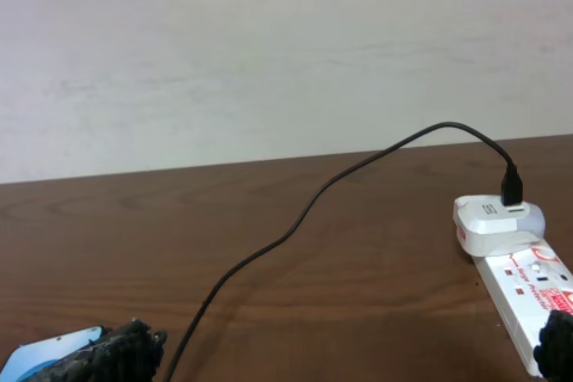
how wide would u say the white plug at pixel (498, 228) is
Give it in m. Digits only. 0.072
